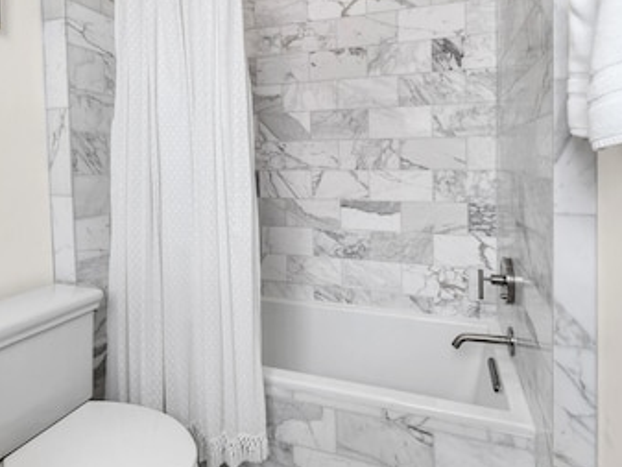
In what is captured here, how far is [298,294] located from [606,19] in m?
1.87

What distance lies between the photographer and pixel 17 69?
1.40 meters

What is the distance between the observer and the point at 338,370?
2.24 m

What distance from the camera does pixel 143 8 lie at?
1.42 metres

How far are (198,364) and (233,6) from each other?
1.14 metres

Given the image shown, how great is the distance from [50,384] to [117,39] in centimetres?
109

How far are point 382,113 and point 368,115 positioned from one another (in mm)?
72

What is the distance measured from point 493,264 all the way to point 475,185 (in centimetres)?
37

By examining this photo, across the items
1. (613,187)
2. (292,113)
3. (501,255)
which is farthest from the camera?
(292,113)

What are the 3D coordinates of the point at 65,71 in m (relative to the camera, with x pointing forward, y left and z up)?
(1.45, 0.81, 0.54)

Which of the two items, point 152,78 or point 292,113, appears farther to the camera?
point 292,113

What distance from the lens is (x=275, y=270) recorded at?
2.42 metres

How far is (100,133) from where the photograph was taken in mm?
1610

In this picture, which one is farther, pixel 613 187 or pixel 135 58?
pixel 135 58

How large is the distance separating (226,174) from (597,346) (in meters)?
1.07

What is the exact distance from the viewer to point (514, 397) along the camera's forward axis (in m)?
1.39

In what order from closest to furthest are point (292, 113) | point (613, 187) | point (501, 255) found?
point (613, 187) < point (501, 255) < point (292, 113)

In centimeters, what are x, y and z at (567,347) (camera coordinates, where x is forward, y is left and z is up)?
(102, -58, -26)

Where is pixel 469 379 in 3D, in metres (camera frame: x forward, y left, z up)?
(1.97, -0.69, -0.63)

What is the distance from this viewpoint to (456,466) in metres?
1.34

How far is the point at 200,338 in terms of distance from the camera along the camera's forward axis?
145 centimetres

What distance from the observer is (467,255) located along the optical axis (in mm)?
2050

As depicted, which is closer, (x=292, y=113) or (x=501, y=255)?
(x=501, y=255)
